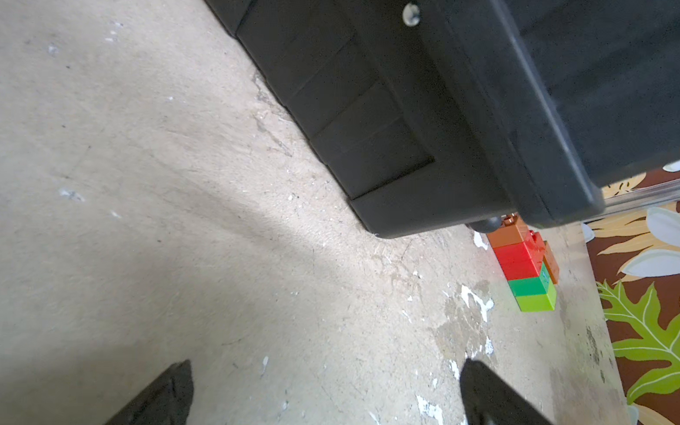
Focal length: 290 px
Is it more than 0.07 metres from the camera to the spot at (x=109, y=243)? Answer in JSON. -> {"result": true}
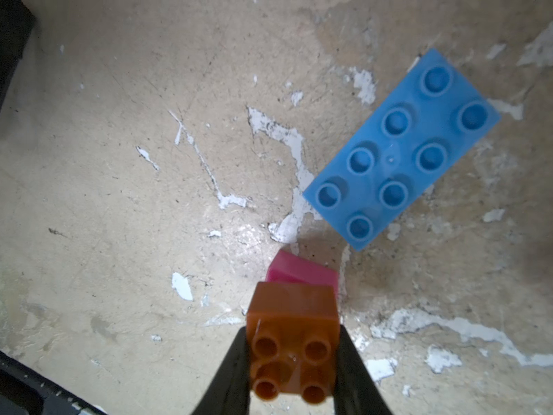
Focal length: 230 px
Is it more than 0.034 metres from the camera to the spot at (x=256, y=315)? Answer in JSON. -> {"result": true}
